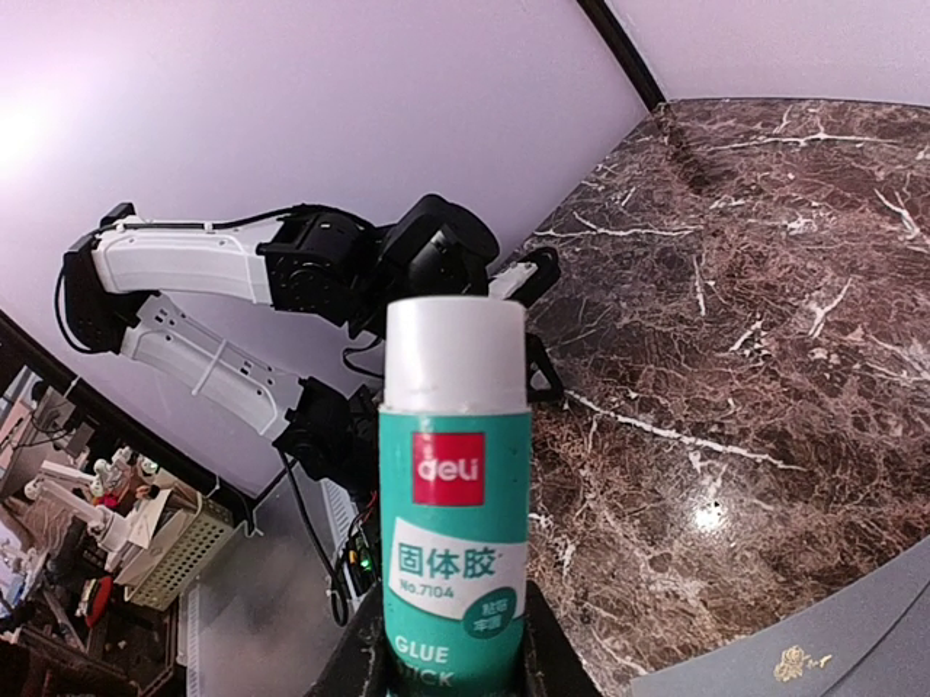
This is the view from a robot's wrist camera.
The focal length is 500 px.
(1) What's the actual width across the small white round cap in cm? Roughly is fine. Leave out the unit.
Solution: 2
(2) How far into the scene is the glue stick, counting from the camera in cm? Roughly is fine. Leave out the unit.
Solution: 7
